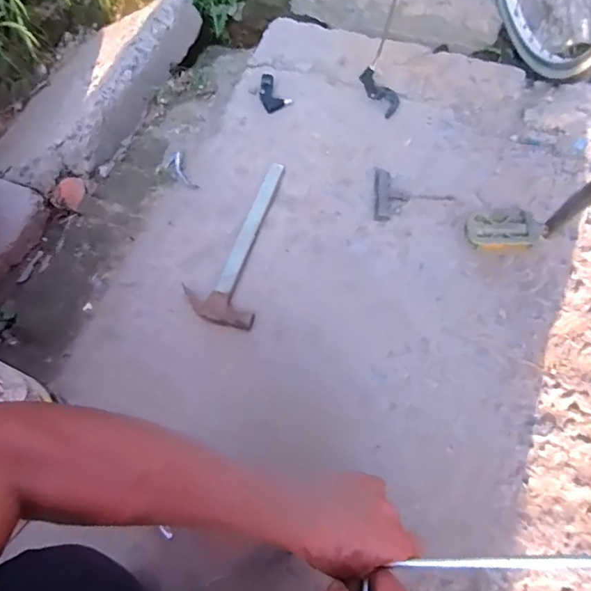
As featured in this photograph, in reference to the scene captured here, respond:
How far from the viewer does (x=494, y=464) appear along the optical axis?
22.67 inches

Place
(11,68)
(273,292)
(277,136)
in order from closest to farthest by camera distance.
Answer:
(273,292) → (277,136) → (11,68)

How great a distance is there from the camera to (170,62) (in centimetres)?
105.9

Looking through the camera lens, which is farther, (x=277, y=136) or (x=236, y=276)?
(x=277, y=136)

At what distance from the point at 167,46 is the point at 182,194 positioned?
1.510 ft

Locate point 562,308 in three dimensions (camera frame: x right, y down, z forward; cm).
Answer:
(41.3, 1.9, 68.1)

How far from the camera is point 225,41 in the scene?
4.205 ft

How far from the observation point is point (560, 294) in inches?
27.03

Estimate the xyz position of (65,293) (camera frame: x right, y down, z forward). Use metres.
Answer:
(-0.390, -0.004, 0.748)

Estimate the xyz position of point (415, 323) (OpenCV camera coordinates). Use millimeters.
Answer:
(184, 43, 673)

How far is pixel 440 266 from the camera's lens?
718mm

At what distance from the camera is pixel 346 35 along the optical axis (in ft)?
3.15

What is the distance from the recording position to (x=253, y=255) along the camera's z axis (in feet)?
2.45

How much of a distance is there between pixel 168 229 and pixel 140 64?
0.47 meters

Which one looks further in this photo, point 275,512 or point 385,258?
point 385,258

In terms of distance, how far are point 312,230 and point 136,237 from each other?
0.32 meters

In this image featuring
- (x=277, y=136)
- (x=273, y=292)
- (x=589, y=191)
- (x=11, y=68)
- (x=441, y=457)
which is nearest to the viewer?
(x=589, y=191)

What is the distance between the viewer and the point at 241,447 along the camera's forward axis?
0.61m

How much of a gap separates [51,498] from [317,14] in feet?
3.99

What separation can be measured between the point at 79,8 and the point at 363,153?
1.10 m

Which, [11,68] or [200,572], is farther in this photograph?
[11,68]

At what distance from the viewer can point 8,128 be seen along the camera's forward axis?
3.956ft

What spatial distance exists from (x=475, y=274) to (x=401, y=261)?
0.12 meters
